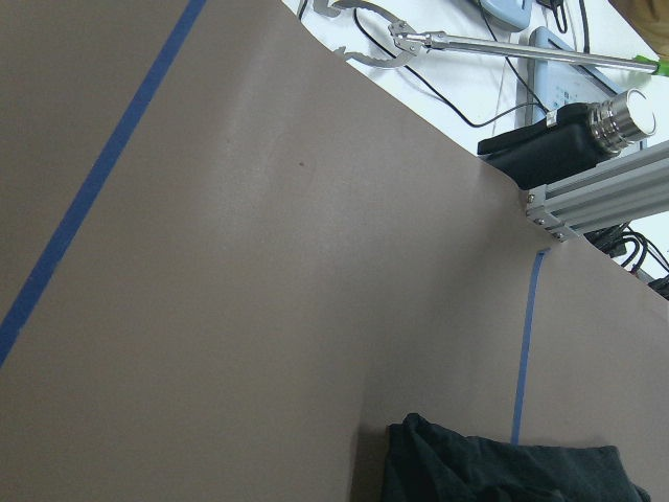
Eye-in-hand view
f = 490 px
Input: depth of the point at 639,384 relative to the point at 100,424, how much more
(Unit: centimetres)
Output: roughly 29.1cm
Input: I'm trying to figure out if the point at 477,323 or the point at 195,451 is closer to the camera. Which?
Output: the point at 195,451
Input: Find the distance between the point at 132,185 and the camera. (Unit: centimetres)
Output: roughly 30.9cm
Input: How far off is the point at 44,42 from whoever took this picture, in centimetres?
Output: roughly 29.9cm
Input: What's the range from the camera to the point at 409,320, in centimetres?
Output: roughly 40.4cm
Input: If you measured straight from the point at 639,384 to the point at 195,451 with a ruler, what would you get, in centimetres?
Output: roughly 51.5cm
